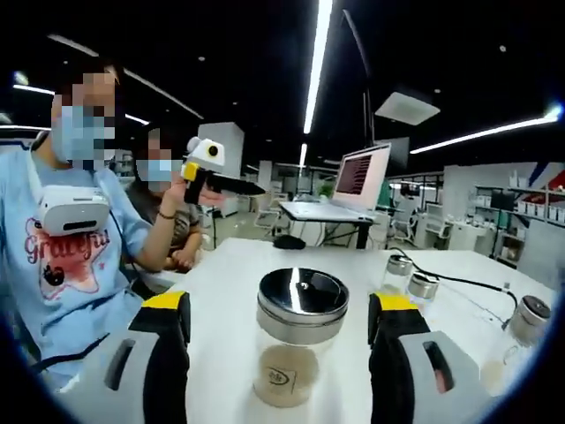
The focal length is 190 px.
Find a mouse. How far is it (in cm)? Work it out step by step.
Pixel: (285, 242)
Opposite edges: (273, 242), (305, 242)
Span in the image = 305 - 273 = 32 px
Physical span ≈ 9.8 cm
Depth = focal length * physical span / span in the image = 190 * 9.8 / 32 = 58.2 cm
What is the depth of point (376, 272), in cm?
40.7
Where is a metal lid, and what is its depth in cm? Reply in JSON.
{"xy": [399, 265], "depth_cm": 24.1}
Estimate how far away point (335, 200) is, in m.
0.783
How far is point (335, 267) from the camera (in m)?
0.438
